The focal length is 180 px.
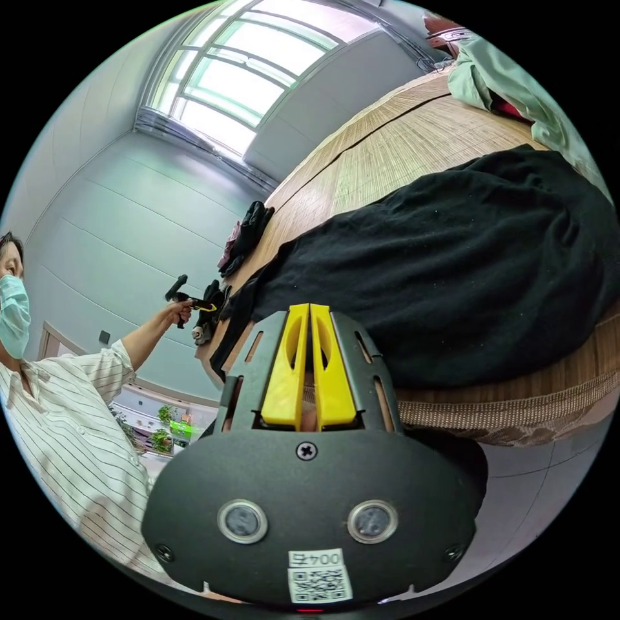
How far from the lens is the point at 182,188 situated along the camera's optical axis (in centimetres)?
167.8

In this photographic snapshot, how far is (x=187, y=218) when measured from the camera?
1750 mm

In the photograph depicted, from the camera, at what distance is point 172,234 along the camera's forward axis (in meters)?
1.624

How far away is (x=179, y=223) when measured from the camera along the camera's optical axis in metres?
1.679

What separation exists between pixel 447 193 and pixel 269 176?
2.931 m

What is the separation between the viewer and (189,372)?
1724 millimetres

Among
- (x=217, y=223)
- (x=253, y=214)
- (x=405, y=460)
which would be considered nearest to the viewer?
(x=405, y=460)

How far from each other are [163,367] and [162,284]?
3.006 feet

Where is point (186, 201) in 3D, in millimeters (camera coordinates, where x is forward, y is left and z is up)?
(1727, 1633, 1438)

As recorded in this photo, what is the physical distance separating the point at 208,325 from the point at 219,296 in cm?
17.6

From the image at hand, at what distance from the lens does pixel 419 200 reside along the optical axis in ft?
0.562

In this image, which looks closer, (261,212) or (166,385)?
(261,212)

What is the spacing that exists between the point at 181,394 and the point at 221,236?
2.013 metres

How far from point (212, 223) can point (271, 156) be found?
123.7 cm

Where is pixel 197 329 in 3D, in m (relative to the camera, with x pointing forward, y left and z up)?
(0.904, 0.652, -0.095)

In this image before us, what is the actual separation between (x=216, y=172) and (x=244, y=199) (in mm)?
663

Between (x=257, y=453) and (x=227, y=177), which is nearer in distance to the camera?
(x=257, y=453)

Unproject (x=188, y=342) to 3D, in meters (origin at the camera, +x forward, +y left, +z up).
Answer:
(1.746, 1.399, -0.334)

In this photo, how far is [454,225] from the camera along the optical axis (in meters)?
0.132

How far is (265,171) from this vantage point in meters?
2.147

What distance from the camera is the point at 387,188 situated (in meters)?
0.277

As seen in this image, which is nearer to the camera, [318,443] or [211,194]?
[318,443]

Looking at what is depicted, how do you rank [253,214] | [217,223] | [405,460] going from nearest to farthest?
[405,460], [253,214], [217,223]
